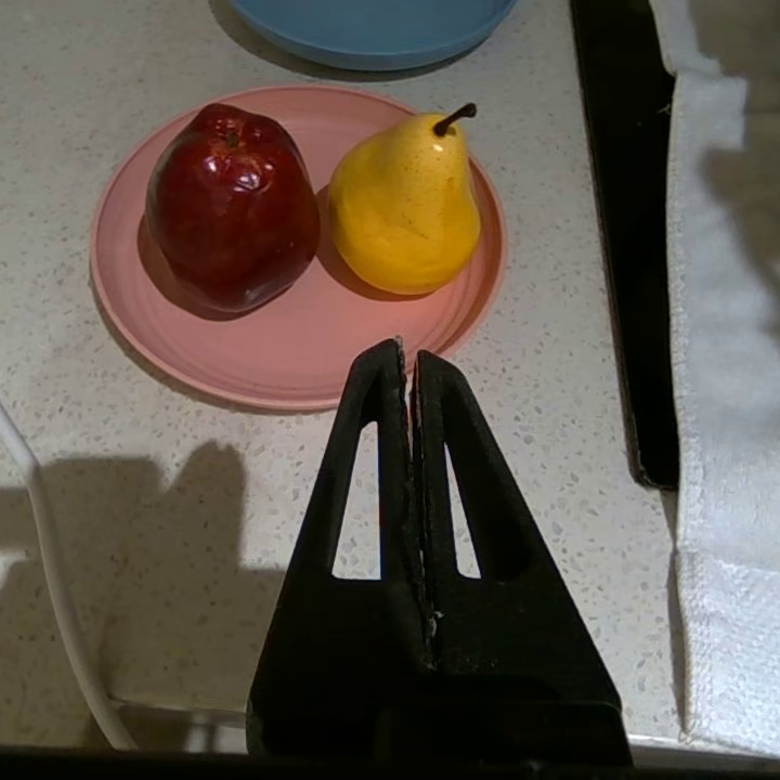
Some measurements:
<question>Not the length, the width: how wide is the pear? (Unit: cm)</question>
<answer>~6.4 cm.</answer>
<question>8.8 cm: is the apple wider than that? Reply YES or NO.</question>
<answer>NO.</answer>
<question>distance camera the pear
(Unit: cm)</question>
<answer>~29.3 cm.</answer>
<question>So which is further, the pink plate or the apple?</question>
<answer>The pink plate.</answer>
